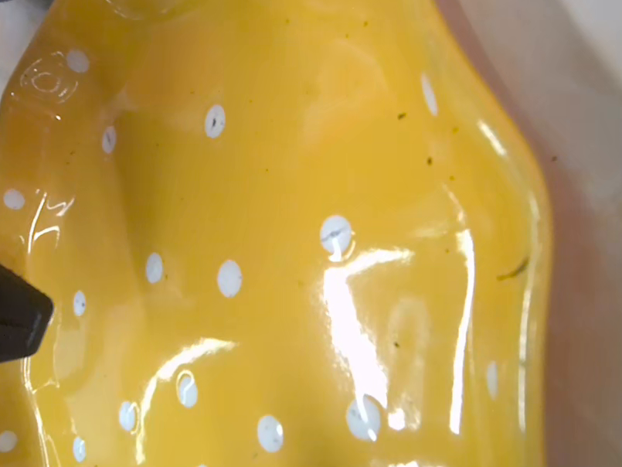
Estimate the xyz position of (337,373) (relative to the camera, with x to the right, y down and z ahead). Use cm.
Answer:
(0.6, 2.8, 10.8)

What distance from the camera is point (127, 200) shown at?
0.154 m

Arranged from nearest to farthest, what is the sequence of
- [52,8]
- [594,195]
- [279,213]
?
[594,195], [279,213], [52,8]

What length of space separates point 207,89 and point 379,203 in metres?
0.059

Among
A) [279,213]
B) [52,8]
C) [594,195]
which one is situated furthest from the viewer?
[52,8]

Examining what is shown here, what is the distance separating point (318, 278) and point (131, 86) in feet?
0.276

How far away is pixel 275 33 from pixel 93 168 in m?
0.077

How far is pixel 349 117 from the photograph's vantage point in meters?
0.110

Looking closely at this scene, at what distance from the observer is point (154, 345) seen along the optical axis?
0.143 meters

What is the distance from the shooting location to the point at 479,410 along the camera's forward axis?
3.45 inches

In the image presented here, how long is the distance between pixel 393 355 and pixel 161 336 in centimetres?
7.1

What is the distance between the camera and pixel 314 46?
0.116m

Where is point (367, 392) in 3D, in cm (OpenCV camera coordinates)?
(1.1, 3.0, 10.3)

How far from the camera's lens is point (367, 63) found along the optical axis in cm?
10.8

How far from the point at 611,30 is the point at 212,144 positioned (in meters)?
0.089

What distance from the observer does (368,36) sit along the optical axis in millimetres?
108

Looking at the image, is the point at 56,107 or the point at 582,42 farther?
the point at 56,107

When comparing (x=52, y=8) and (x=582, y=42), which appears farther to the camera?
(x=52, y=8)

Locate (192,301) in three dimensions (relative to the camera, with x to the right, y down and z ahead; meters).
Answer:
(-0.031, 0.017, 0.136)

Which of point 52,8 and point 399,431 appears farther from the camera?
point 52,8

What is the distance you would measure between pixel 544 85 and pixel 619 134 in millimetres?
16

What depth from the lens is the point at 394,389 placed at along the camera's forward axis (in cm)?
10.0

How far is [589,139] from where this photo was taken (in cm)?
9.3
